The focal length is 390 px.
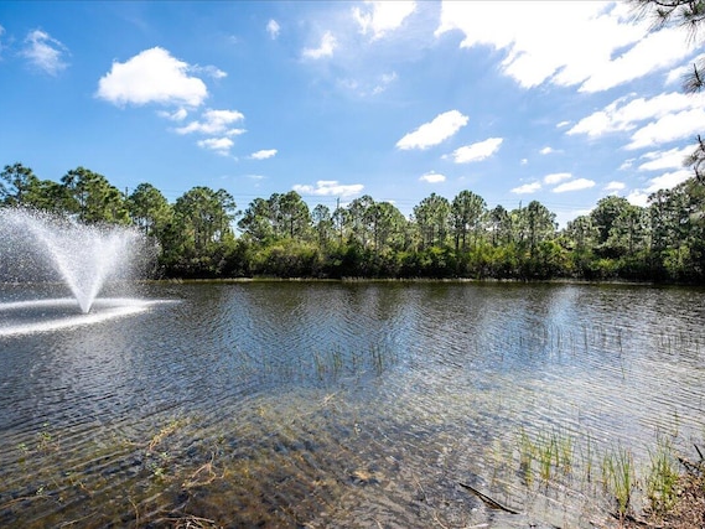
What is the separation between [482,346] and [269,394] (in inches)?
465

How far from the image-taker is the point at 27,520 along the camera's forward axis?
659 cm

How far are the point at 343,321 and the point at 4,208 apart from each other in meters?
67.2

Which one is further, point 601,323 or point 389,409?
point 601,323

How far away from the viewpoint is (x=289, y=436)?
384 inches

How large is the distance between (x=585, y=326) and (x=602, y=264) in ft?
196

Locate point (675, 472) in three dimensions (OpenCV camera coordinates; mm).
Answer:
(6179, 3981, 7413)

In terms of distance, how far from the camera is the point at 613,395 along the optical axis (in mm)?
12818

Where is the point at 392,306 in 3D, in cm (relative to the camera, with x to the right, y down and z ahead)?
(366, 391, 3584)

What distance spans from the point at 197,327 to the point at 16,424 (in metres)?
14.2

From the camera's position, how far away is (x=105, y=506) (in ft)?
22.8

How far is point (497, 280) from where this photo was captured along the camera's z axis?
74.5m

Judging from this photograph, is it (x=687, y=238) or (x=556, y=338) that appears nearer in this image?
(x=556, y=338)

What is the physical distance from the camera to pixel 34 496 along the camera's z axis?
7.27 meters

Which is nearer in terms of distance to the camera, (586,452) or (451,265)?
(586,452)

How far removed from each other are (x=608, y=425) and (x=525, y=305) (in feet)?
93.3

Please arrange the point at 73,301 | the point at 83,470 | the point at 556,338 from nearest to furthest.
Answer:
the point at 83,470, the point at 556,338, the point at 73,301

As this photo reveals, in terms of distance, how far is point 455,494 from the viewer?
728 cm

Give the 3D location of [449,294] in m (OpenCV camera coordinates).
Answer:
(11.86, 3.68, 47.66)

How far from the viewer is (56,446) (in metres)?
9.16

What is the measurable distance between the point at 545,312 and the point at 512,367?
18.8 meters

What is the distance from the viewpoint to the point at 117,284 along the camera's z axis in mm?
56964

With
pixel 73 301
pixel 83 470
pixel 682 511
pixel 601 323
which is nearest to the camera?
pixel 682 511
